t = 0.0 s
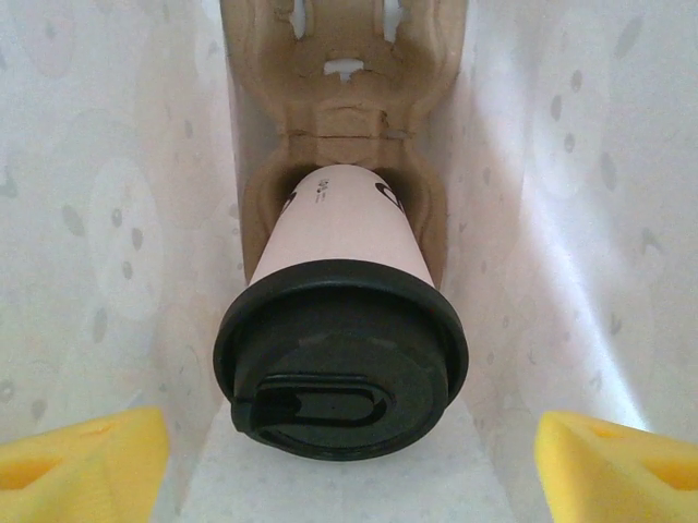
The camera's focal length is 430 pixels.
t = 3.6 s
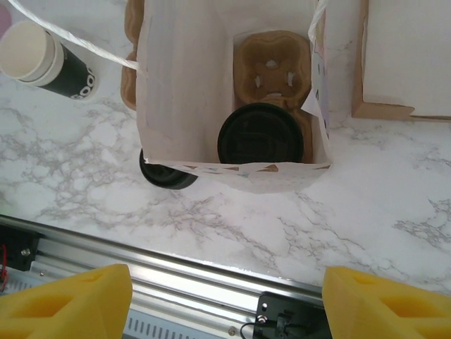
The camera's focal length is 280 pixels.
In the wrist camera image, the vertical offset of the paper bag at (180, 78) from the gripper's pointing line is 4.5 centimeters up.
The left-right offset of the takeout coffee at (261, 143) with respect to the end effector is 3.3 centimeters right.
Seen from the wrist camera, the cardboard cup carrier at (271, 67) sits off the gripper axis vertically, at 4.0 centimeters up.
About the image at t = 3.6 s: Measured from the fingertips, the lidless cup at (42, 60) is 43.5 centimeters away.
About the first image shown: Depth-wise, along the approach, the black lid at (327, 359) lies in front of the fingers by 3.7 centimeters.
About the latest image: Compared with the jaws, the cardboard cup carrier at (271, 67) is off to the right.
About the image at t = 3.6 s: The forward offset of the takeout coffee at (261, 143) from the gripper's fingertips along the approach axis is 19.4 centimeters.
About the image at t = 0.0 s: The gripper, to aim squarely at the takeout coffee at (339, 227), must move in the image up.
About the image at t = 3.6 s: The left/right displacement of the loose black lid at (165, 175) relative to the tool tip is 9.0 centimeters left.
